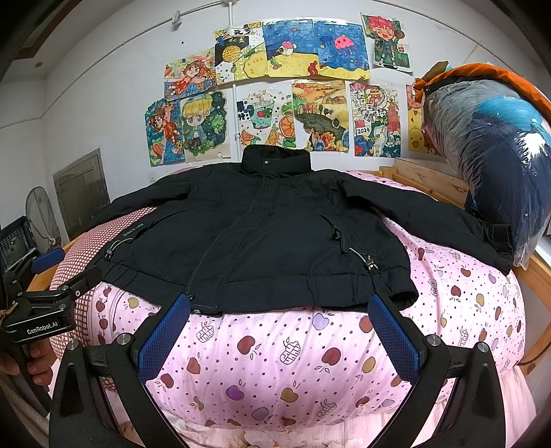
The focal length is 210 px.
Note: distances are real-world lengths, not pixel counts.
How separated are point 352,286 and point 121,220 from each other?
541mm

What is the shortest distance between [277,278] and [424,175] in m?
0.729

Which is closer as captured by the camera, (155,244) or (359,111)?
(155,244)

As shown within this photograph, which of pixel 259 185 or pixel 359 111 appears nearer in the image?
pixel 259 185

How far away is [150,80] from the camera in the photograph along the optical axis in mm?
801

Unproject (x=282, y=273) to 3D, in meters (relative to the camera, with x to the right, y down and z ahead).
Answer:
(0.006, 0.047, 0.238)

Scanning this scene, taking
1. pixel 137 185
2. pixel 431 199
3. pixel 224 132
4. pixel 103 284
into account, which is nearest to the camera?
pixel 103 284

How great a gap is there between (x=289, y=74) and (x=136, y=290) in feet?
3.296

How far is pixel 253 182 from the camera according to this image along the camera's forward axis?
0.683 meters

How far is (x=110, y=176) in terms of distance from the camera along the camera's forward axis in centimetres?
106.3

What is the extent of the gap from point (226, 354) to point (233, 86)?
1054 millimetres

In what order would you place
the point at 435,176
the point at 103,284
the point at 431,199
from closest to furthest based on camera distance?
the point at 103,284
the point at 431,199
the point at 435,176

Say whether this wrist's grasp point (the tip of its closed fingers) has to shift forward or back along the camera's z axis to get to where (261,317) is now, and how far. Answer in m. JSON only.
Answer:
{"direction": "forward", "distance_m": 0.080}

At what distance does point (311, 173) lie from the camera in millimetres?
681

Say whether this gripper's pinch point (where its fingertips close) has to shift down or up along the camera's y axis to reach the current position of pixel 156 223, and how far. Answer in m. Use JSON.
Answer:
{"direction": "up", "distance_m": 0.053}

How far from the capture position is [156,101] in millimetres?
860

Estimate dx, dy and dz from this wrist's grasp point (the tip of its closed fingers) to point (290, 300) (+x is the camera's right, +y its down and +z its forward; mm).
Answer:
(13, 33, 80)

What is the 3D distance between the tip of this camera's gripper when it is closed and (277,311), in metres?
0.095

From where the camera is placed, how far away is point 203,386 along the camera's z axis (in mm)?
164

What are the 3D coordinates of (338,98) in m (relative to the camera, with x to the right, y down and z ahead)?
(0.283, -0.621, 0.821)

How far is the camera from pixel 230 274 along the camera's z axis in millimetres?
259

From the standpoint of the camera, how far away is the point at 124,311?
0.713ft

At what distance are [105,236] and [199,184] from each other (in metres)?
0.332

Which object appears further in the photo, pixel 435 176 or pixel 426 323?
pixel 435 176

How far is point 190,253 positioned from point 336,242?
8.61 inches

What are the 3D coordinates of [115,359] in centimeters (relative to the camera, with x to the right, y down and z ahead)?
(-5.7, 4.5, 4.8)

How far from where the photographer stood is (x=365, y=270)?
228 mm
